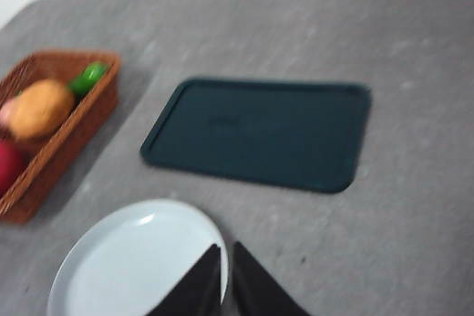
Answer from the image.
how big is the flat dark tray at pixel (262, 131) lengthwise
Use inches. Number only. Answer: 10.4
Which is at less depth: the white plate at pixel (130, 282) or the flat dark tray at pixel (262, 131)? Answer: white plate
